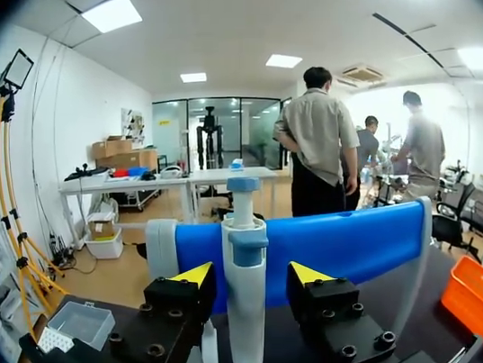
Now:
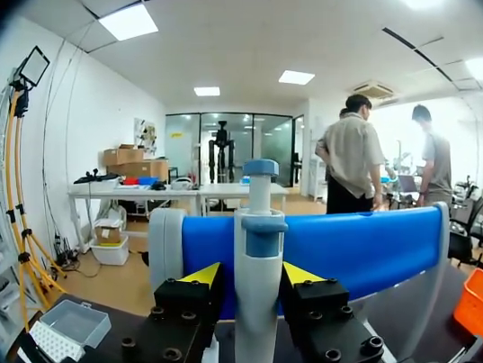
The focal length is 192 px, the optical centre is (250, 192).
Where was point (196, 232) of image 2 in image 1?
[188, 239]
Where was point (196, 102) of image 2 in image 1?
[182, 88]
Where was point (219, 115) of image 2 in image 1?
[207, 101]
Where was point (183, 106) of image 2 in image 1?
[169, 93]
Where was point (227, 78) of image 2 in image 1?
[213, 65]
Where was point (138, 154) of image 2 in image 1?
[126, 145]
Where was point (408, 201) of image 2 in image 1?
[398, 184]
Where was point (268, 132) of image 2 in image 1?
[256, 115]
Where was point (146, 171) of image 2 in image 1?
[135, 161]
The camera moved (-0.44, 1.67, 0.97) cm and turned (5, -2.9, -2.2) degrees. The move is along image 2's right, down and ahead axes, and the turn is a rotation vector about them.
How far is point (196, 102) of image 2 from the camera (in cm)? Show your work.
Match in image 1: (182, 88)
Lens distortion: too large to triangulate
Estimated depth ≈ 496.9 cm
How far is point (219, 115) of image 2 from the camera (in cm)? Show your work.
Match in image 1: (207, 101)
Lens distortion: too large to triangulate
Estimated depth ≈ 538.3 cm
